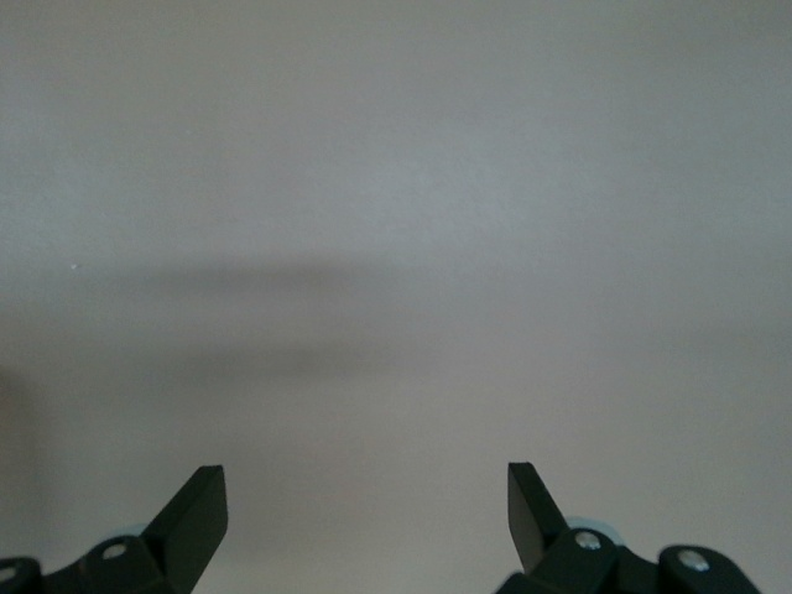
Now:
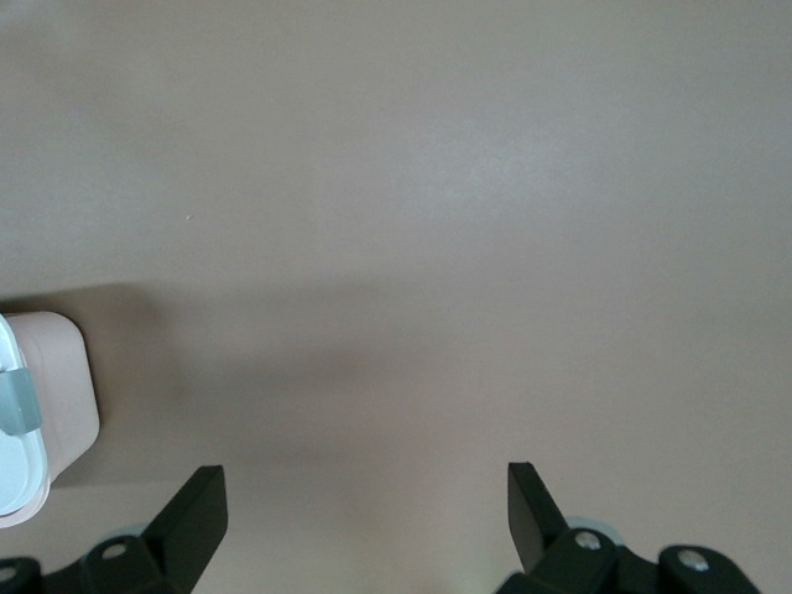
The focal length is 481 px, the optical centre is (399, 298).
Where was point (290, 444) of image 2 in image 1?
hidden
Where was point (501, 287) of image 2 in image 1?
[449, 371]
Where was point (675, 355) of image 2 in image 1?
[636, 454]
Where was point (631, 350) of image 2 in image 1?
[590, 447]
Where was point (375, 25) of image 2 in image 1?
[317, 56]
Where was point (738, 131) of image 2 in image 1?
[717, 214]
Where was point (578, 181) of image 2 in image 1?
[543, 256]
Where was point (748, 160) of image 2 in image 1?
[725, 246]
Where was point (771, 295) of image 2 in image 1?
[741, 392]
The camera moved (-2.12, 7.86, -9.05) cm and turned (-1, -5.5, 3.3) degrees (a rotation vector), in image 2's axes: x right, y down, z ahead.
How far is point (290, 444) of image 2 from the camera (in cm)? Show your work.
Match in image 1: hidden, so can't triangulate
Depth: about 64.1 cm
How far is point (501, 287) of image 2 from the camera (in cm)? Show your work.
Match in image 1: (449, 371)
Lens distortion: small
Corrected for the turn = (449, 371) rotated by (1, 5.5, -3.3) degrees = (500, 359)
Parallax in y = 359 - 287 = 72 px
Pixels from centre = 359 - 298 = 61 px
Depth = (focal length * move down - pixels from centre * move ahead) / parallax = (481 * 7.86 - 61 * (-9.05)) / 72 = (3780.66 - (-552.05)) / 72 = 4332.71 / 72 = 60.2 cm
